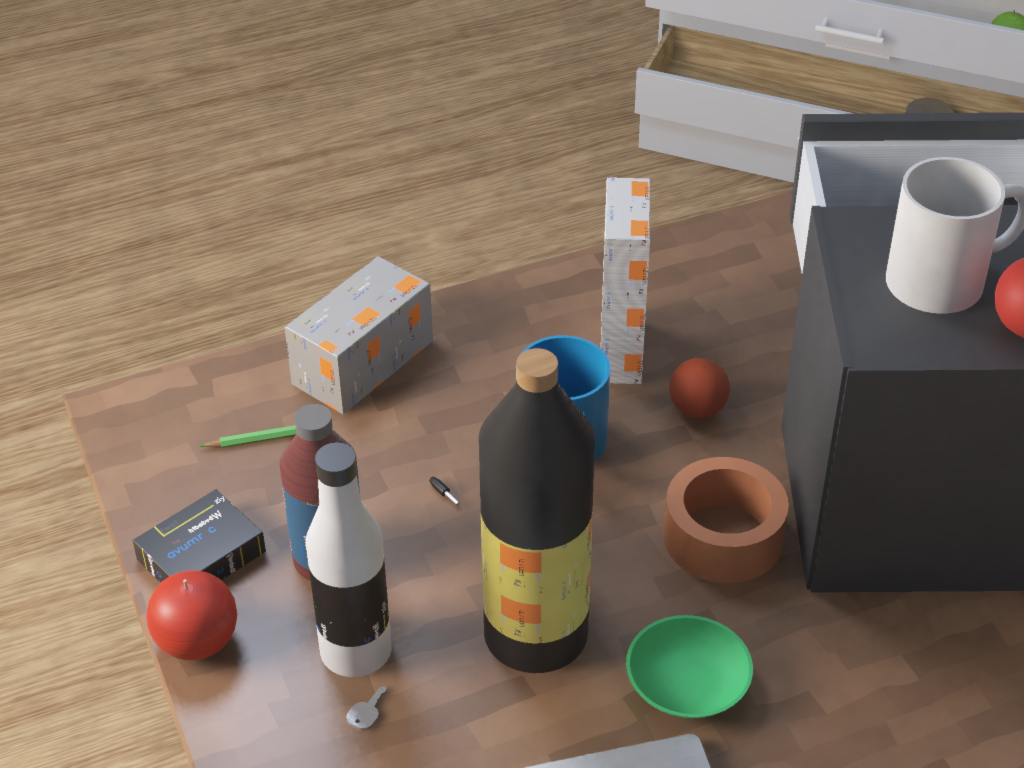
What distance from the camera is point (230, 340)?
9.830 ft

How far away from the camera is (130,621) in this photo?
257.1 cm

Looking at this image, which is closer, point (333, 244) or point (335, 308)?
point (335, 308)

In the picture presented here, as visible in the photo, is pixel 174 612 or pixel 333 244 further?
pixel 333 244

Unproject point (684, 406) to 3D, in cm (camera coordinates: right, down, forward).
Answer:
(16.0, 2.1, 167.9)

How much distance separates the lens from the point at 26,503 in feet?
8.98

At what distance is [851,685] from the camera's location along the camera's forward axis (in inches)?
58.36

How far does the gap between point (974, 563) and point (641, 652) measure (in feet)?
0.97

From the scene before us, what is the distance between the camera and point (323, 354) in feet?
5.49

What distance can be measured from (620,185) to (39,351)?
1582mm

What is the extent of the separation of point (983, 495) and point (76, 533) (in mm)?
1606

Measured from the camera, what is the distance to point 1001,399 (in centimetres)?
139.3

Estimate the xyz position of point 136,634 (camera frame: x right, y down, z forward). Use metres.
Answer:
(-0.531, 0.354, 2.554)

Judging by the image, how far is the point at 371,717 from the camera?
145.8 centimetres

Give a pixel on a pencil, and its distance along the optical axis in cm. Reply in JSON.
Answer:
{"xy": [252, 437], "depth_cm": 168.1}

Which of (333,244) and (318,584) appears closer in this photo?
(318,584)

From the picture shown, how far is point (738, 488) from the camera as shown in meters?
1.61

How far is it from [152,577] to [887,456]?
635 millimetres
